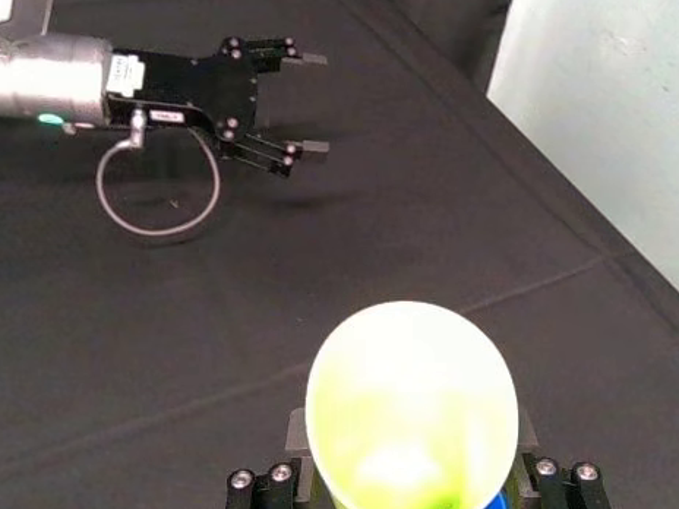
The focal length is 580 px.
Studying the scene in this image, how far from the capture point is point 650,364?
0.41m

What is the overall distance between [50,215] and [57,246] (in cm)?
3.5

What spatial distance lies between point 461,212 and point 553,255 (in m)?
0.09

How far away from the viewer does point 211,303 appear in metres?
0.41

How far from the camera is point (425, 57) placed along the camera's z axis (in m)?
0.68

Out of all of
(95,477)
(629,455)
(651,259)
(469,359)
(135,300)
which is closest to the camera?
(469,359)

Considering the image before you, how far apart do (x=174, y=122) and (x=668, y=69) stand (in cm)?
62.8

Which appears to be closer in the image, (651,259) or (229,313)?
(229,313)

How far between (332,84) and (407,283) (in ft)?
0.93

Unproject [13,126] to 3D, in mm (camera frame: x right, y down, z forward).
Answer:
(-289, -114, 526)

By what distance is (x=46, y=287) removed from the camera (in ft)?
1.34

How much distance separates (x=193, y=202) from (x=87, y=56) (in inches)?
5.62

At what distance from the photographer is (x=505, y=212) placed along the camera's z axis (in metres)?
0.51

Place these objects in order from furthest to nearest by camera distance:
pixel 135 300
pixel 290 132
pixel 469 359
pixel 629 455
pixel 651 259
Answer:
pixel 651 259, pixel 290 132, pixel 135 300, pixel 629 455, pixel 469 359

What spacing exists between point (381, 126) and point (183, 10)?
0.31 meters

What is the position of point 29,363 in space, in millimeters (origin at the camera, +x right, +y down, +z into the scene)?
(-193, 68, 369)

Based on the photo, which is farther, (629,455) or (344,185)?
(344,185)

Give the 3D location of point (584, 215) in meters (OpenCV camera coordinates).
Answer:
(0.225, -0.036, 0.515)

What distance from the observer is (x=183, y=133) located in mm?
540

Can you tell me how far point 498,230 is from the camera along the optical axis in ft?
1.61

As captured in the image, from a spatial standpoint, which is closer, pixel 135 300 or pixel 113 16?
pixel 135 300

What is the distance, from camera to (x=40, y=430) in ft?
1.12

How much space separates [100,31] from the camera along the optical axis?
65.1cm
